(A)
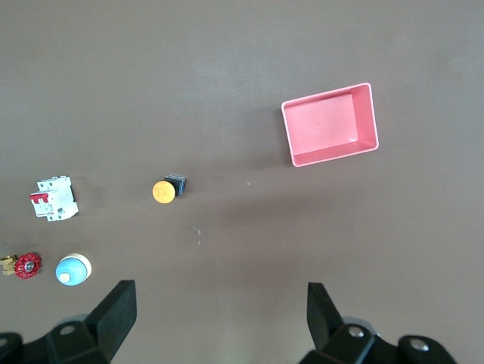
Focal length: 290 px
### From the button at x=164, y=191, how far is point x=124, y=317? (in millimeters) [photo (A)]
About 374 mm.

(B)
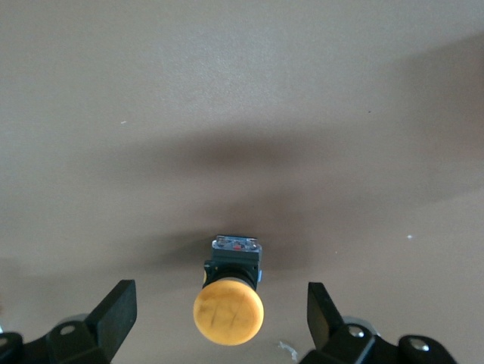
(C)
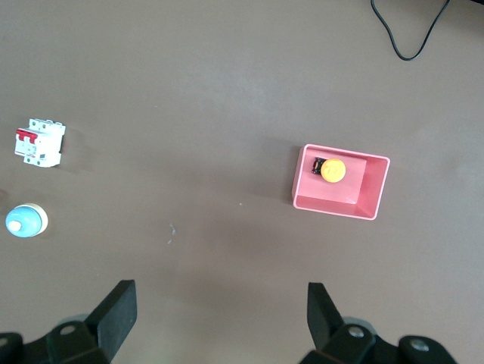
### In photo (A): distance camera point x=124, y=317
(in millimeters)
Around 135 mm.

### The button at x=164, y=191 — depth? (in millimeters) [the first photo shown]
Close to 498 mm.

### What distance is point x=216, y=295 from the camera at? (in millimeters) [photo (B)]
I'd estimate 157 mm.

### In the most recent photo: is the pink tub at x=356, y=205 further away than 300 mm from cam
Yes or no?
yes

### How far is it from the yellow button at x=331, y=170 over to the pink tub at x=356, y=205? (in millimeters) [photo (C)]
It's about 134 mm.

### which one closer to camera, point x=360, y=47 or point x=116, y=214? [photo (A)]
Going with point x=360, y=47.

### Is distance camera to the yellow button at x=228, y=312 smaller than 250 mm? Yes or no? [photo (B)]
yes

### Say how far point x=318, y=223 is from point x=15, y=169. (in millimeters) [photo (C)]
Around 591 mm, point to point.

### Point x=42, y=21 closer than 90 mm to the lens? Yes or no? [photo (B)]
no

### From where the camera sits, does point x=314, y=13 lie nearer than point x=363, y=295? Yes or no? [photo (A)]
yes

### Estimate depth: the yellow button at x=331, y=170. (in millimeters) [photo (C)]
468 mm or so.

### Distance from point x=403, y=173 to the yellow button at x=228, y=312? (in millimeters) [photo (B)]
166 mm or so.

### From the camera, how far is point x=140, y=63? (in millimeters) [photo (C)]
Point x=140, y=63 sits about 520 mm away.

